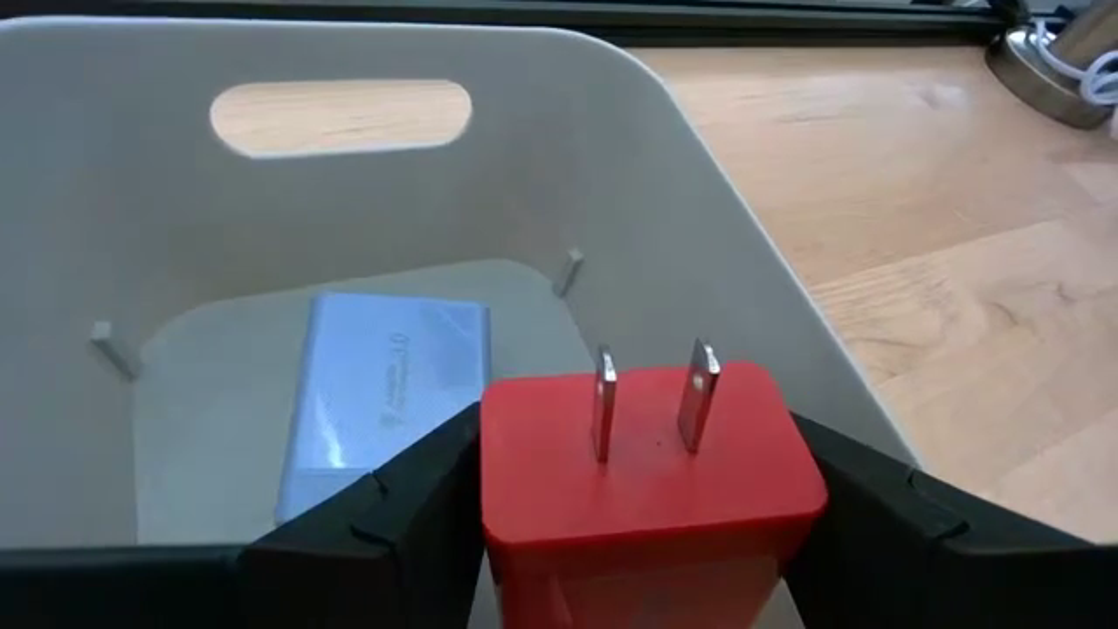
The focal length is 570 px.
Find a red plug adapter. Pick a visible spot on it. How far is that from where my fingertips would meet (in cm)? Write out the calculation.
Where the fingertips would meet: at (616, 419), depth: about 11.0 cm
Red plug adapter: at (654, 491), depth: about 7.4 cm
Ahead = object depth - fingertip depth = 7.4 - 11.0 = -3.6 cm
Right of the fingertips: about 0.2 cm
Down from the fingertips: about 0.3 cm
Total distance = sqrt(ahead^2 + right^2 + down^2) = sqrt((-3.6)^2 + 0.2^2 + 0.3^2) = 3.6 cm
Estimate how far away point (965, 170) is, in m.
0.32
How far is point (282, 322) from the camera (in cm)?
16.5
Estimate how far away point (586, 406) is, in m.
0.08
